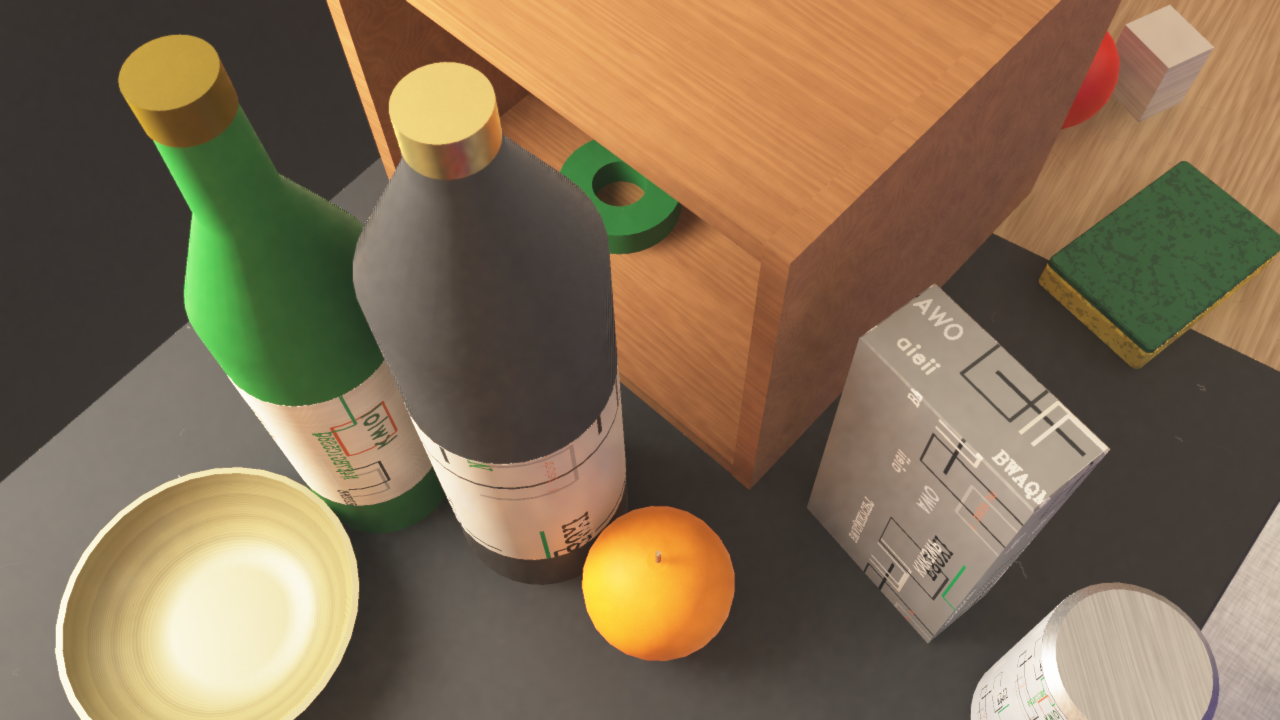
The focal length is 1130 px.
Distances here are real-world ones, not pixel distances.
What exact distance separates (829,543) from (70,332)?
0.619 meters

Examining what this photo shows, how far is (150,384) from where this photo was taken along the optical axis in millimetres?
631

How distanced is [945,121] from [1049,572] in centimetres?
25.3

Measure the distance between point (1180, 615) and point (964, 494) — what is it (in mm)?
97

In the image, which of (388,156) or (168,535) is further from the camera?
(388,156)

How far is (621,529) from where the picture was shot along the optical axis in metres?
0.524

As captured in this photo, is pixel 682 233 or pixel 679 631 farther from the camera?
pixel 682 233

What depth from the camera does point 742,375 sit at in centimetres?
61.3

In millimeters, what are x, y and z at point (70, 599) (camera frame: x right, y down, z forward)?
(-271, 114, 540)

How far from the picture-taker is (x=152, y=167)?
84.1 centimetres

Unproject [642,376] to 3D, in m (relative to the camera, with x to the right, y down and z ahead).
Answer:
(0.001, 0.009, 0.614)

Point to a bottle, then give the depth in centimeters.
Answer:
(280, 295), 40.7 centimeters

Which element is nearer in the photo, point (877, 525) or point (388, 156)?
point (877, 525)

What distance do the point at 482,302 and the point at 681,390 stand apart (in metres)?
0.267

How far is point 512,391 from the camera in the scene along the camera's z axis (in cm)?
38.5

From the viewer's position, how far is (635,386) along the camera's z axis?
61.4cm

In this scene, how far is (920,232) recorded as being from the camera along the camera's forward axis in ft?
1.731

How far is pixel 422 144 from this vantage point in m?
0.314
